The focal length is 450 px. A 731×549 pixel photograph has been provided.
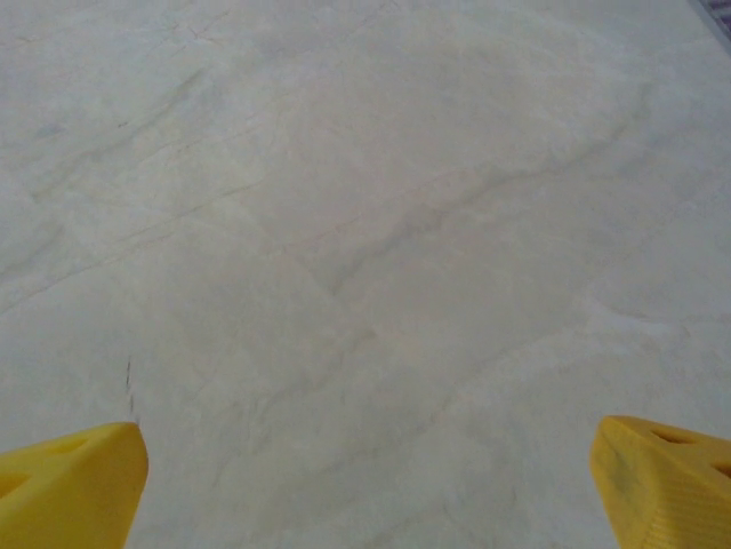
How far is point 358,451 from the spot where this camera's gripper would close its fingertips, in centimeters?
6.6

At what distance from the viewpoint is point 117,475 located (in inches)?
3.36

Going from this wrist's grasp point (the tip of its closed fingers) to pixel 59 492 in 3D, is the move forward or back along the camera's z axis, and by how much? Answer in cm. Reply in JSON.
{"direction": "back", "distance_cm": 2.3}

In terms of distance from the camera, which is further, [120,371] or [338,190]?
[338,190]

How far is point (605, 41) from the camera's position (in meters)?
0.21

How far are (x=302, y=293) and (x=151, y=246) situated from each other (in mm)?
65

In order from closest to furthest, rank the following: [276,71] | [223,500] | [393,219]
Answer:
[223,500]
[393,219]
[276,71]

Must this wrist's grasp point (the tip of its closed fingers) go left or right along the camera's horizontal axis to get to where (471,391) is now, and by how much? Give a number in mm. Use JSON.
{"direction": "right", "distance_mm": 38}

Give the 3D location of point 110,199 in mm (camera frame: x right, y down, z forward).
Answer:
(-106, -32, 188)

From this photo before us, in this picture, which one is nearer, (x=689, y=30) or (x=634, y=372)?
(x=634, y=372)

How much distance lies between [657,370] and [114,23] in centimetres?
28.6

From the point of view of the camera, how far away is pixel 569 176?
0.617 ft

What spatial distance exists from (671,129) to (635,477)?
0.576 feet

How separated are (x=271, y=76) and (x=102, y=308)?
12.6 centimetres

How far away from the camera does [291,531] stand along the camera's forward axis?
0.479ft

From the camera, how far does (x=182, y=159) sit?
19.4 centimetres

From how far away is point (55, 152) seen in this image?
19.6 cm

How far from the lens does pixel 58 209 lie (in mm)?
187

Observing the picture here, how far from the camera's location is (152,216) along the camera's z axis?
185 millimetres

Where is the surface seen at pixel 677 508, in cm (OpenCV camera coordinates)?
(5.0, 3.6, 7.0)

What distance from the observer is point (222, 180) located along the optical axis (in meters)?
0.19

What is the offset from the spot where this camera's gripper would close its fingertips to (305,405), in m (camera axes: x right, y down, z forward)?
(-0.021, 0.011, 0.067)

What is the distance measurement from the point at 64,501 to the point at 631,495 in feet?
0.32

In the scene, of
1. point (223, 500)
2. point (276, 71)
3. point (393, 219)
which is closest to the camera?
point (223, 500)

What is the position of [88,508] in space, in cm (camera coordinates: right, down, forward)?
(-4.7, 4.0, 7.7)

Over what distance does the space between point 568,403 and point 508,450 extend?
0.03 metres

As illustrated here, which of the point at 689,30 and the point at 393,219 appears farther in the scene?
the point at 689,30
